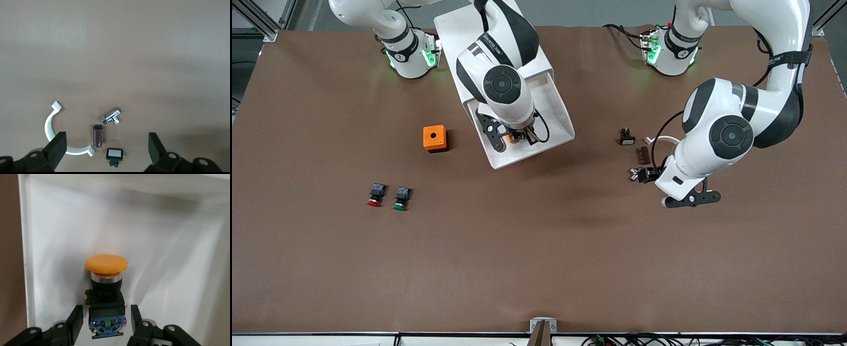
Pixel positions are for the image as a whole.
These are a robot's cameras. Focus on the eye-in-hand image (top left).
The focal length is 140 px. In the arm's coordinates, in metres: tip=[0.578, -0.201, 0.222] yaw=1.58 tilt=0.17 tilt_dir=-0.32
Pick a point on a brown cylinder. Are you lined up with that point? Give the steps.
Brown cylinder: pixel (98, 135)
Going straight down, the gripper lands at: (116, 89)
Error right in the picture: about -0.056 m
Error up in the picture: about -0.131 m
Picture right, in the arm's axes = (cos(yaw), sin(yaw)) = (cos(1.58), sin(1.58)) = (-0.009, 1.000)
Picture up, in the arm's axes = (-sin(yaw), cos(yaw)) = (-1.000, -0.009)
Move = error right * picture right + error up * picture up = -0.056 * (-0.009, 1.000) + (-0.131) * (-1.000, -0.009) = (0.132, -0.055) m
New position = tip + move = (0.578, -0.201) + (0.132, -0.055) = (0.710, -0.256) m
Length of the move = sqrt(0.132^2 + (-0.055)^2) = 0.143 m
Lined up (within 0.02 m)? 0.143 >= 0.02, so no
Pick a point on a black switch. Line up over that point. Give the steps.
Black switch: pixel (115, 155)
Going straight down, the gripper lands at: (116, 89)
Error right in the picture: about -0.008 m
Error up in the picture: about -0.198 m
Picture right, in the arm's axes = (cos(yaw), sin(yaw)) = (cos(1.58), sin(1.58)) = (-0.009, 1.000)
Picture up, in the arm's axes = (-sin(yaw), cos(yaw)) = (-1.000, -0.009)
Move = error right * picture right + error up * picture up = -0.008 * (-0.009, 1.000) + (-0.198) * (-1.000, -0.009) = (0.198, -0.006) m
New position = tip + move = (0.578, -0.201) + (0.198, -0.006) = (0.776, -0.207) m
Length of the move = sqrt(0.198^2 + (-0.006)^2) = 0.198 m
Lined up to begin with (within 0.02 m)? 0.198 >= 0.02, so no
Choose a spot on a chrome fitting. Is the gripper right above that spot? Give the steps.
Chrome fitting: pixel (112, 116)
Going straight down, the gripper lands at: (116, 89)
Error right in the picture: about -0.014 m
Error up in the picture: about -0.074 m
Picture right, in the arm's axes = (cos(yaw), sin(yaw)) = (cos(1.58), sin(1.58)) = (-0.009, 1.000)
Picture up, in the arm's axes = (-sin(yaw), cos(yaw)) = (-1.000, -0.009)
Move = error right * picture right + error up * picture up = -0.014 * (-0.009, 1.000) + (-0.074) * (-1.000, -0.009) = (0.074, -0.013) m
New position = tip + move = (0.578, -0.201) + (0.074, -0.013) = (0.652, -0.214) m
Length of the move = sqrt(0.074^2 + (-0.013)^2) = 0.075 m
Lined up (within 0.02 m)? 0.075 >= 0.02, so no
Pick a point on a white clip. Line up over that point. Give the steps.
White clip: pixel (50, 133)
Going straight down, the gripper lands at: (116, 89)
Error right in the picture: about -0.205 m
Error up in the picture: about -0.135 m
Picture right, in the arm's axes = (cos(yaw), sin(yaw)) = (cos(1.58), sin(1.58)) = (-0.009, 1.000)
Picture up, in the arm's axes = (-sin(yaw), cos(yaw)) = (-1.000, -0.009)
Move = error right * picture right + error up * picture up = -0.205 * (-0.009, 1.000) + (-0.135) * (-1.000, -0.009) = (0.137, -0.204) m
New position = tip + move = (0.578, -0.201) + (0.137, -0.204) = (0.715, -0.405) m
Length of the move = sqrt(0.137^2 + (-0.204)^2) = 0.246 m
Lined up to begin with (within 0.02 m)? 0.246 >= 0.02, so no
